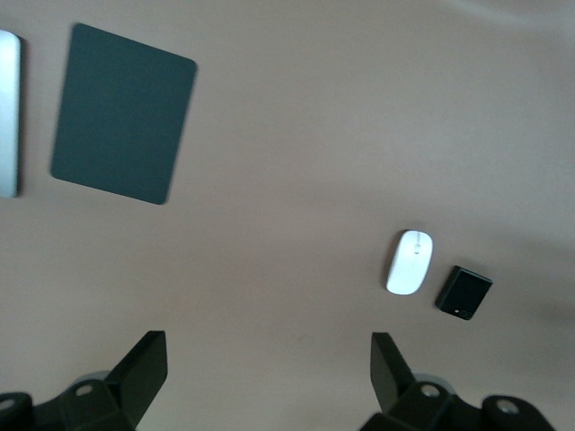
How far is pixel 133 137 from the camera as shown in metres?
0.49

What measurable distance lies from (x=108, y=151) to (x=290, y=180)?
26.3 cm

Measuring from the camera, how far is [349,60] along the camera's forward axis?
50.1 cm

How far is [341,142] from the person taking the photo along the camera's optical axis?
52.7 cm

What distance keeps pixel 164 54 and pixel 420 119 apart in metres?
0.38

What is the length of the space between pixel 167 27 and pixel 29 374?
0.57 m

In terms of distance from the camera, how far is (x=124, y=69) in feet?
1.52

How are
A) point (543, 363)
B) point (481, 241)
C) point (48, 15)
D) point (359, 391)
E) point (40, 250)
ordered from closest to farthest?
point (48, 15), point (40, 250), point (481, 241), point (359, 391), point (543, 363)

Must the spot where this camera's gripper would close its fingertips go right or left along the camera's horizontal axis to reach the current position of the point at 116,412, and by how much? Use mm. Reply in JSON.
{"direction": "left", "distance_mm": 34}

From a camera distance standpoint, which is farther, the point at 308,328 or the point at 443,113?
the point at 308,328

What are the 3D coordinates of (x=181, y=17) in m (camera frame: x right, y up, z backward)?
(-0.144, 0.269, -0.460)

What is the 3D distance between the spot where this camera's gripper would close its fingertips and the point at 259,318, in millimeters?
429

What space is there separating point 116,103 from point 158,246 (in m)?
0.21

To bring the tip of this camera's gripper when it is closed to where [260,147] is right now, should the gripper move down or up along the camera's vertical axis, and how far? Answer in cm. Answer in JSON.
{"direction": "up", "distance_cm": 16.8}

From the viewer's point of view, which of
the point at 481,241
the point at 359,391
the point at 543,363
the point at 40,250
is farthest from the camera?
the point at 543,363

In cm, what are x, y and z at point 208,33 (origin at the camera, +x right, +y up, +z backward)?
(-11.0, 25.2, -46.9)

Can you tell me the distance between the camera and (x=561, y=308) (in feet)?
2.15

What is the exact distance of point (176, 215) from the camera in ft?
1.71

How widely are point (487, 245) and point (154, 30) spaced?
61.8cm

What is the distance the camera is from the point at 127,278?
0.53m

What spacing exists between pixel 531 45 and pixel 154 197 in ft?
2.02

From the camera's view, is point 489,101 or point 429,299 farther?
point 429,299

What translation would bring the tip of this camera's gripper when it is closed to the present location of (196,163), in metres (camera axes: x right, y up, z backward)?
(-0.127, 0.143, -0.343)

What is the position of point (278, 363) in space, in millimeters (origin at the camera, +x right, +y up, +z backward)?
(-20, -250, -604)

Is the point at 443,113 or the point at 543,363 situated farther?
the point at 543,363

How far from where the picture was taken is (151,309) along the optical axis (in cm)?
55.1

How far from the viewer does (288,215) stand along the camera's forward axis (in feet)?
1.78
